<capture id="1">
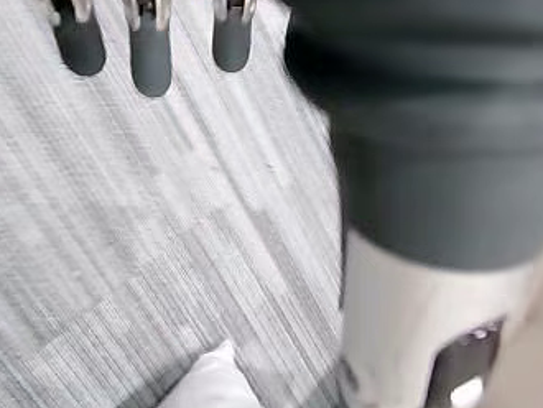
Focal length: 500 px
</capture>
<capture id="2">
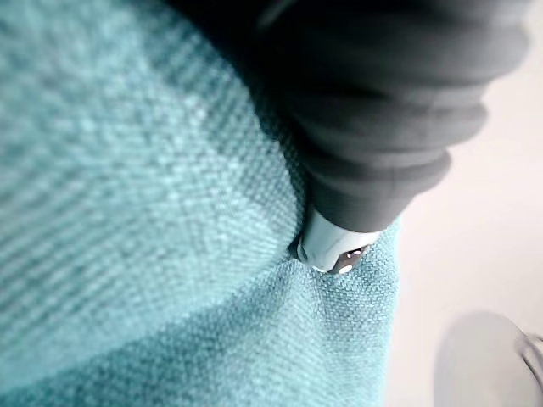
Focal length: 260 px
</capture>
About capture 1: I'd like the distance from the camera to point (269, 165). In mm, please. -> The range from the camera to point (269, 165) is 777 millimetres.
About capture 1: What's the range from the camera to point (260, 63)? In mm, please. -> In camera coordinates, point (260, 63) has a depth of 758 millimetres.
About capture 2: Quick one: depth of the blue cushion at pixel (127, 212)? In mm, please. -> The camera is separated from the blue cushion at pixel (127, 212) by 55 millimetres.
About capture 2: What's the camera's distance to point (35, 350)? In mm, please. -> Looking through the camera, point (35, 350) is about 51 millimetres away.
